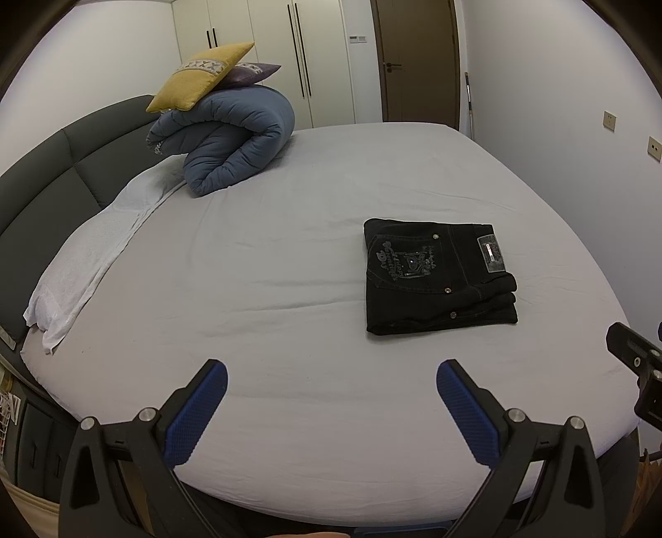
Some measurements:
I want to know how far the surface at (181, 226) is from the camera. Measure in inches. Roughly is fine. Number only.
Answer:
26
what is distance of the rolled blue quilt at (231, 141) to the camera
Measure in inches. Roughly is fine. Number only.
Answer:
31
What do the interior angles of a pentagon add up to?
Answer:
The interior angles of a simple pentagon add up to 540 degrees.
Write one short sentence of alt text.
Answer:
A robot gripper faces a bed with folded dark clothing, a bundled quilt and pillows on it.
Depth-wise, the surface at (396, 443) or the surface at (236, 126): which comes first?
Answer:
surface at (396, 443)
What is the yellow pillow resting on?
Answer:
A purple pillow and a folded quilt
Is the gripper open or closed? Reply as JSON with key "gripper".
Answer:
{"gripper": "open"}
